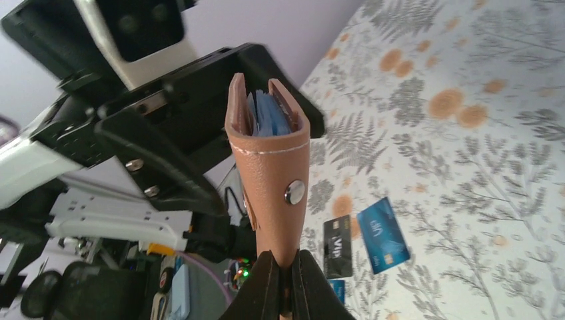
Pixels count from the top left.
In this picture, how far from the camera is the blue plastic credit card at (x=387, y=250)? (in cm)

34.3 cm

